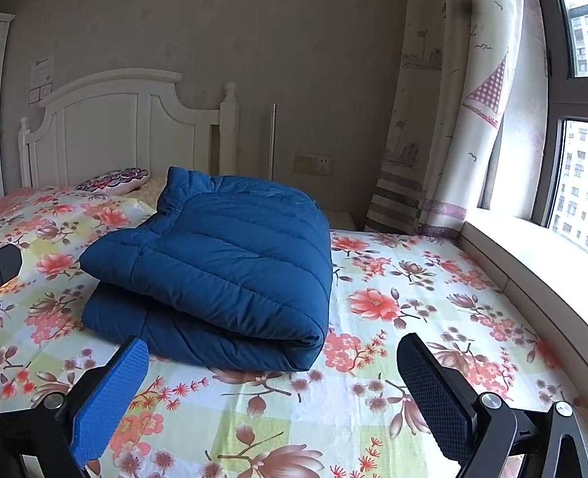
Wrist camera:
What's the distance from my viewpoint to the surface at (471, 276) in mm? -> Close to 486 mm.
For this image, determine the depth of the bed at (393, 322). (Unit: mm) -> About 345 mm.
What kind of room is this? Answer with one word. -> Bedroom
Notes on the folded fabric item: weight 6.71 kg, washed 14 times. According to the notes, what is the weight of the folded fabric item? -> 6.71 kg
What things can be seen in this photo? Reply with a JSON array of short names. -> ["bed", "floral bedding", "folded blue item", "headboard", "curtain", "window", "windowsill", "wall socket", "patterned cushion", "gripper fingers"]
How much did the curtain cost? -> Can't tell from the photo
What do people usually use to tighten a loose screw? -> A screwdriver
